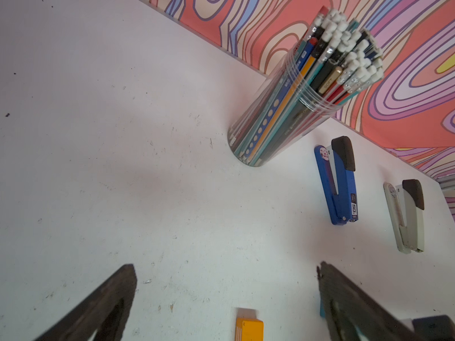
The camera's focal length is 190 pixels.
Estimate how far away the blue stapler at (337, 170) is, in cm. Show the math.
Real span ~ 13.8 cm
Edge pixels: (331, 142), (350, 221)
Span in pixels = sqrt((350 - 331)**2 + (221 - 142)**2) = 81 px
Distance = focal length * real span / span in pixels = 190 * 13.8 / 81 = 32.4 cm
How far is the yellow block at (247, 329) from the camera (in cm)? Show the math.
Real span ~ 3.1 cm
Edge pixels: (235, 329), (263, 331)
Span in pixels = sqrt((263 - 235)**2 + (331 - 329)**2) = 28 px
Distance = focal length * real span / span in pixels = 190 * 3.1 / 28 = 21.0 cm
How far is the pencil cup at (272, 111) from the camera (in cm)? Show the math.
Real span ~ 7.5 cm
Edge pixels: (256, 93), (297, 139)
Span in pixels = sqrt((297 - 256)**2 + (139 - 93)**2) = 62 px
Distance = focal length * real span / span in pixels = 190 * 7.5 / 62 = 23.0 cm
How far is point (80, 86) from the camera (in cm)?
23.4
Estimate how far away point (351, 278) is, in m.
0.312
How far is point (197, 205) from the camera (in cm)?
24.4
